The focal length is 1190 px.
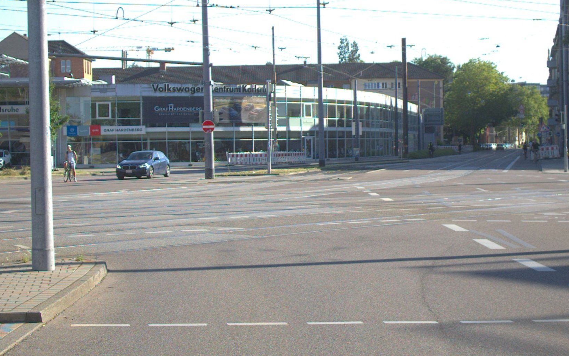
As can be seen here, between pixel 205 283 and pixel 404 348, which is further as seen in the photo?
pixel 205 283

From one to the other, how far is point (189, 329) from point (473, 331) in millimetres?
2494

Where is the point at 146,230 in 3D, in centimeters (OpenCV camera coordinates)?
(-254, 96, 2175)

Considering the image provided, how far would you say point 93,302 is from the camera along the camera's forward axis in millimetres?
11852

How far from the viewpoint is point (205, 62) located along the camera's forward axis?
5505 cm

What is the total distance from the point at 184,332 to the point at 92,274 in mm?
3640

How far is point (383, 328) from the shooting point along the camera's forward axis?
1050 cm

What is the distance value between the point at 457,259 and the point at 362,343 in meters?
7.39

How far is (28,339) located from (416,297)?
4833mm

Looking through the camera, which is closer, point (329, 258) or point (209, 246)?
point (329, 258)

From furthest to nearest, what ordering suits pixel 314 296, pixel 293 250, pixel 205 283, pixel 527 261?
pixel 293 250 > pixel 527 261 > pixel 205 283 > pixel 314 296

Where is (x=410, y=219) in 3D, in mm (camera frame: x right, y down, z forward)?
(2541, 824, 24017)

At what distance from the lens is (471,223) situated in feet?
75.6

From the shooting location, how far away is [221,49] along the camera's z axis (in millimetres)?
55232

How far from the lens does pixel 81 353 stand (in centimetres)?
913

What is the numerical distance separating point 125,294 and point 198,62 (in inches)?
1694

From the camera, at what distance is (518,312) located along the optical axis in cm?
1155

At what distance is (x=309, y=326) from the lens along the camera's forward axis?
411 inches

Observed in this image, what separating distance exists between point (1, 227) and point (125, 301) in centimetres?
1193

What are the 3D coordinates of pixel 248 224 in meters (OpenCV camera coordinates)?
(-0.71, 0.91, 23.34)

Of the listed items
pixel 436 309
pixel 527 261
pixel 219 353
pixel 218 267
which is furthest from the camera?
pixel 527 261

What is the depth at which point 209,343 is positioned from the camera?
954 cm

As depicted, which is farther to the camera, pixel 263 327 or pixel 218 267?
pixel 218 267
